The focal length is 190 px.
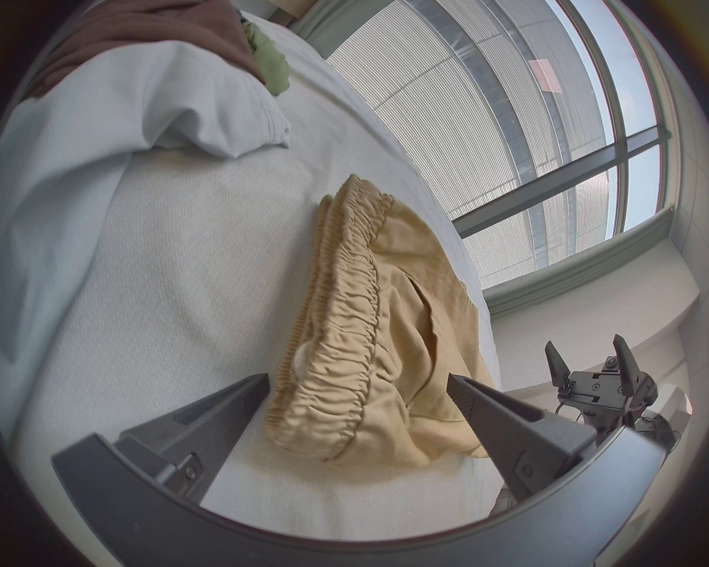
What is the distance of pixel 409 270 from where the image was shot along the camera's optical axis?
0.544 ft

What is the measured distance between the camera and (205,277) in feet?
0.236

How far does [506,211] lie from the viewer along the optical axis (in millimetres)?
1021

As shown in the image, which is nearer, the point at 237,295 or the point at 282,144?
the point at 237,295

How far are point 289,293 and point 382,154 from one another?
0.402 meters

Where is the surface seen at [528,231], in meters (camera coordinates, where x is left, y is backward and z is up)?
(-1.427, -1.204, 0.439)

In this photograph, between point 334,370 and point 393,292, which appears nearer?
point 334,370

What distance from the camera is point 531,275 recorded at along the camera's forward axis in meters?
1.276

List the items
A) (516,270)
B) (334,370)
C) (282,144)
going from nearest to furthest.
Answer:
(334,370)
(282,144)
(516,270)

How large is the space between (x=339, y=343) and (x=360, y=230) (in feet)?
0.213

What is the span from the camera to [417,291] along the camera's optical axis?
142 millimetres

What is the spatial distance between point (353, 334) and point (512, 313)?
7.127 ft

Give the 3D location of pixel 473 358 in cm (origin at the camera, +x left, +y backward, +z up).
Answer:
(-16.9, -23.4, -10.4)

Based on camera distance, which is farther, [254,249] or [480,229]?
[480,229]

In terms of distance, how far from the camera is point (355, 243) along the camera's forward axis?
98 millimetres

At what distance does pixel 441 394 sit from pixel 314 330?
0.092m

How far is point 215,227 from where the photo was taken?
0.081m

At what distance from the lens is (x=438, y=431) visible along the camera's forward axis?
0.105m

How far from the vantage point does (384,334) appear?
0.088 meters

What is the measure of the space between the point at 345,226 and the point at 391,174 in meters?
0.327

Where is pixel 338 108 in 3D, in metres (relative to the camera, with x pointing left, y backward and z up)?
(0.030, -0.290, 0.342)

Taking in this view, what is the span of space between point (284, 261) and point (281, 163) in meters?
0.090

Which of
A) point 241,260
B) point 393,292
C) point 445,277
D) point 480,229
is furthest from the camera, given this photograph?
point 480,229
